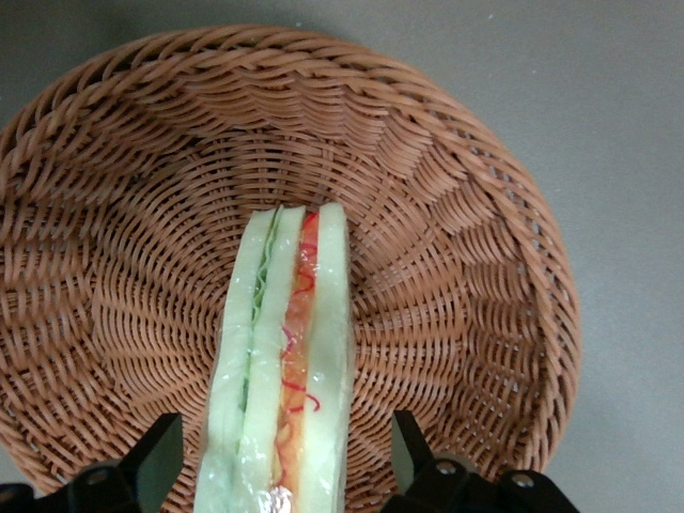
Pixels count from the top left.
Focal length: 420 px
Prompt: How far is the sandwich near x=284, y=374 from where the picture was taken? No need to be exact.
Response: 16 cm

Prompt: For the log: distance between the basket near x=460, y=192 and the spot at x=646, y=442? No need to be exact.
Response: 21 cm

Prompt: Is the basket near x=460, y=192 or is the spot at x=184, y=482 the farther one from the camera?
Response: The spot at x=184, y=482

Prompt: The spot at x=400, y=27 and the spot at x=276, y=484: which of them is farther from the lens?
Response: The spot at x=400, y=27

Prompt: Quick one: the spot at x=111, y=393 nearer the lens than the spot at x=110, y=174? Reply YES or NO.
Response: NO

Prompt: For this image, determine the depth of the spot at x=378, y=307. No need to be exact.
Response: 23 cm

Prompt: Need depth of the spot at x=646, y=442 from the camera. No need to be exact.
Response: 25 cm

